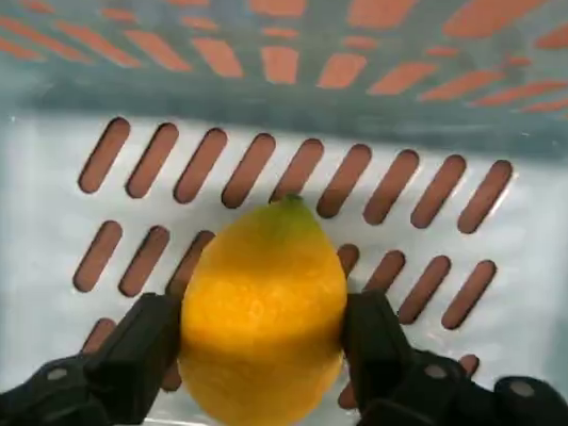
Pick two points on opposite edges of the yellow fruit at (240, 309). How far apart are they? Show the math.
Real size ≈ 4.9 cm
Edge pixels: (181, 307), (343, 315)
Size in pixels = sqrt((343 - 181)^2 + (315 - 307)^2) = 162 px
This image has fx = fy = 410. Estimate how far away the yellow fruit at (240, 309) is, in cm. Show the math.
Distance from the camera = focal length * real size / size in pixels = 410 * 4.9 / 162 = 12.4 cm
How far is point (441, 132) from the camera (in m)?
0.185
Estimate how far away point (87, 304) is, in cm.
19.3
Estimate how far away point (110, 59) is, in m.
0.151
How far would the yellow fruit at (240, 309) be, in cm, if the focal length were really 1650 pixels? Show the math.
Distance from the camera = focal length * real size / size in pixels = 1650 * 4.9 / 162 = 49.9 cm
